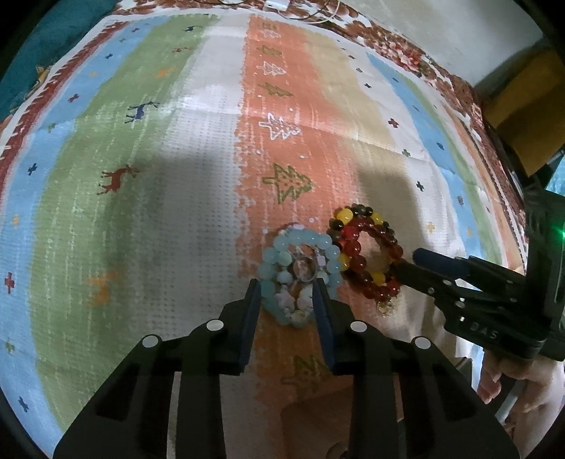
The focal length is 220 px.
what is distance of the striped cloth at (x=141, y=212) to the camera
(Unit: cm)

12.7 cm.

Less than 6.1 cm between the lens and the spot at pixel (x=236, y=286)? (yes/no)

No.

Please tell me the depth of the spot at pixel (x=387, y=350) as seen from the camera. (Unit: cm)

6.1 cm.

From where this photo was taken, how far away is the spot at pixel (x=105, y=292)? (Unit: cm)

10.0 cm.

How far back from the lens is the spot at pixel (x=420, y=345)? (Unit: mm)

60 mm.

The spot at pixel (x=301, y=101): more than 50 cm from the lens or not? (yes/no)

No.

